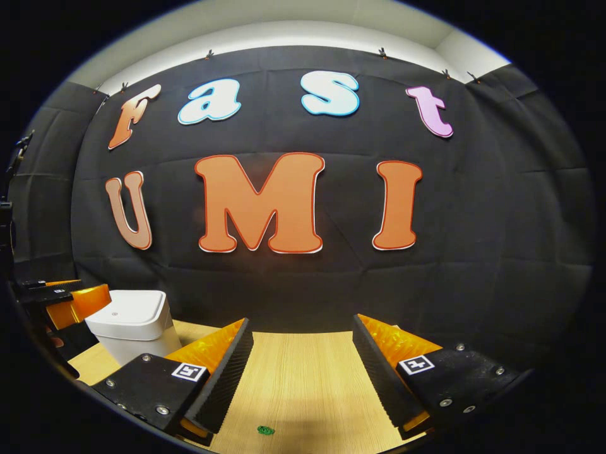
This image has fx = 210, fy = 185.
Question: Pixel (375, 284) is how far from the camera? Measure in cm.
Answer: Around 60.1 centimetres.

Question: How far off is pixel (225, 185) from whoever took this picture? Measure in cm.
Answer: Around 53.7 centimetres.

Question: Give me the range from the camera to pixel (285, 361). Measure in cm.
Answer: Around 47.8 centimetres.

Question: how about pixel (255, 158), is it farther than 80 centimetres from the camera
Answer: No.

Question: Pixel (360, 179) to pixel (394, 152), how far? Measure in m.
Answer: Around 0.152 metres.

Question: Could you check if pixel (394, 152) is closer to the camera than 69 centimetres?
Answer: Yes.

